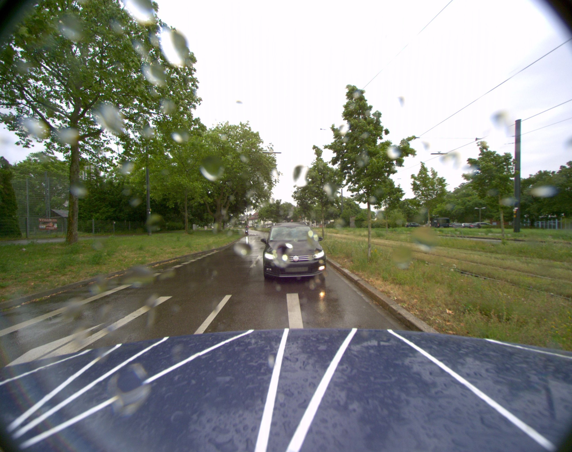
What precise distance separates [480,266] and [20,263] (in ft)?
52.4

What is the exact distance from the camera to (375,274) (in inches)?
223

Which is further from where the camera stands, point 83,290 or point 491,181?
point 491,181

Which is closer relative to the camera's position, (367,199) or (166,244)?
(367,199)

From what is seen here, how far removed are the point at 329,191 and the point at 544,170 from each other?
42037 mm

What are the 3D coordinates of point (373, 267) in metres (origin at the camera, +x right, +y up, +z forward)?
(2.81, -1.26, 6.52)

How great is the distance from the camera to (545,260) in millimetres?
8094

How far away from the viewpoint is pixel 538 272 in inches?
238

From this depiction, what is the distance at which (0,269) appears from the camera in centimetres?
620

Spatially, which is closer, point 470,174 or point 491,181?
point 491,181

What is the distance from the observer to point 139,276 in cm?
737

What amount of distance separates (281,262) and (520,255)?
11755 millimetres

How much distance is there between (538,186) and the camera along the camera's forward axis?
91.5ft

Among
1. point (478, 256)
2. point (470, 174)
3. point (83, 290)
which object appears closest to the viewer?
point (83, 290)

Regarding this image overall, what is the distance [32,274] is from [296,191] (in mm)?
18543

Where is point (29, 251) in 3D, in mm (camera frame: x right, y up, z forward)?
(-10999, -1001, 8579)

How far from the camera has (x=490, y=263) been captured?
24.7 ft

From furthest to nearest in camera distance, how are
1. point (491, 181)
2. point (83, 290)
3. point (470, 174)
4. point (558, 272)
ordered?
1. point (470, 174)
2. point (491, 181)
3. point (558, 272)
4. point (83, 290)

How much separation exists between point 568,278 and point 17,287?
14413mm

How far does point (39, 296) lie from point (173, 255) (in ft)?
19.5

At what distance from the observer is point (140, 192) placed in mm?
27861

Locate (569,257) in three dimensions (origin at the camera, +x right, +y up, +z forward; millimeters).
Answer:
(10768, -1100, 7652)

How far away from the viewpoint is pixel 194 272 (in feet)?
25.0
